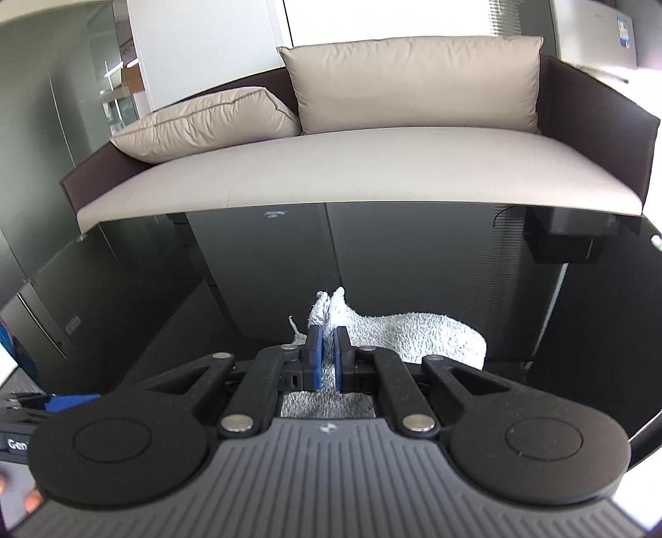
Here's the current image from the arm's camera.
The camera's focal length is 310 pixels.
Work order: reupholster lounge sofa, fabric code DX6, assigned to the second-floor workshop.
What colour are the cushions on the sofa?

Beige

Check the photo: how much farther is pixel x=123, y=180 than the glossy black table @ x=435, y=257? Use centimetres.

It's 100.9 cm farther away.

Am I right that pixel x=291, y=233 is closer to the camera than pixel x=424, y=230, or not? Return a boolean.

false

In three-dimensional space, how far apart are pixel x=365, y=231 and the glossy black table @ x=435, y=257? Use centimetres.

About 9.6 cm.

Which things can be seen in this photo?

A gripper, a cloth, a glossy table, a sofa with cushions and some glass panels are in view.

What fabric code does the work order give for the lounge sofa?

The work order gives the fabric code as DX6.

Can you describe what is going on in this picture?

A black gripper with a ribbed grey body is at a shiny dark tabletop, with its jaws at a crumpled fluffy cloth. Behind the table is a sofa with a pale seat, dark sides and two cushions. The room also has glass panels on the left and a bright background.

